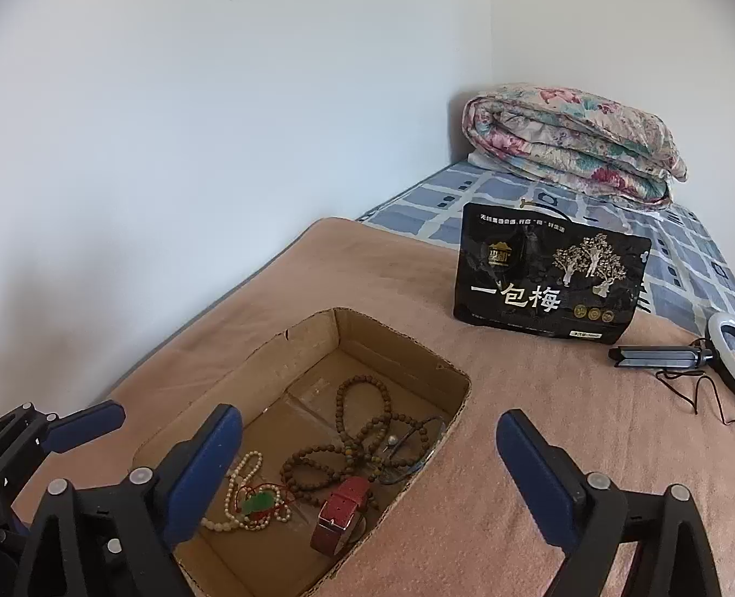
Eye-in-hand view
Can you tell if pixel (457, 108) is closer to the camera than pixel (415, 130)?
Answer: no
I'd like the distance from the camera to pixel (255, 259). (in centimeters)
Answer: 51.3 centimeters
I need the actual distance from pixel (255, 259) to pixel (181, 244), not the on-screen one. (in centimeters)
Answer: 13.8 centimeters
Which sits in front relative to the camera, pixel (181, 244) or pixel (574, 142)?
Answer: pixel (181, 244)
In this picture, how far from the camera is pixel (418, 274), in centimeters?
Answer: 48.7 centimeters
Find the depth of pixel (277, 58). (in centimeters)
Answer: 40.0 centimeters
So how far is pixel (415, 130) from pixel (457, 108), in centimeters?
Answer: 31.4 centimeters
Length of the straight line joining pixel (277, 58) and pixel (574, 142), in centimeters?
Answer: 84.4 centimeters
